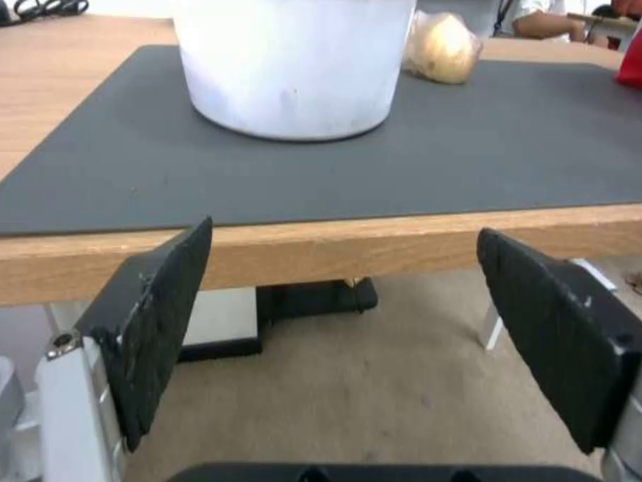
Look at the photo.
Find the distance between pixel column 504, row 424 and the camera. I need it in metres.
about 1.023 metres
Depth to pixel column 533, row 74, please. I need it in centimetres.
about 56.2 centimetres
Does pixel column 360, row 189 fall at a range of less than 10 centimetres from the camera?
no
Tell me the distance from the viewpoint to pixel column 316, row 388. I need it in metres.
about 1.058 metres
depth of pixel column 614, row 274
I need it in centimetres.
about 160.4 centimetres
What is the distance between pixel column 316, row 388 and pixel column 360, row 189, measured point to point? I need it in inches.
about 35.7 inches
